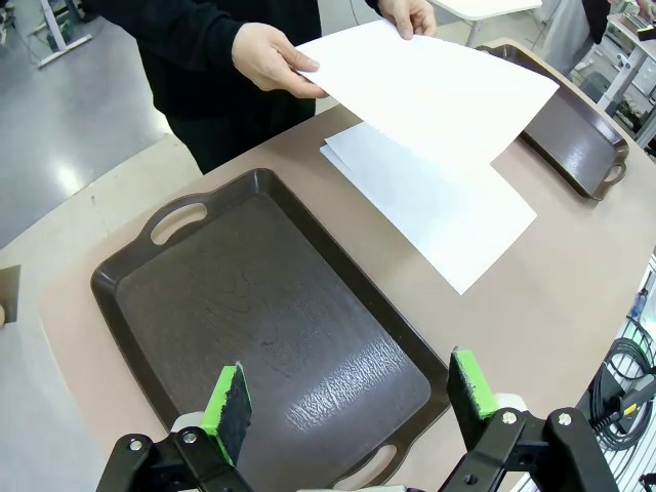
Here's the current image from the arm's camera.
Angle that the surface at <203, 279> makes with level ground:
1°
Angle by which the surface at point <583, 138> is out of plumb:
90°
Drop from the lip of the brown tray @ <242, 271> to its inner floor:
0.7 inches
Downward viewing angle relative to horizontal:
66°
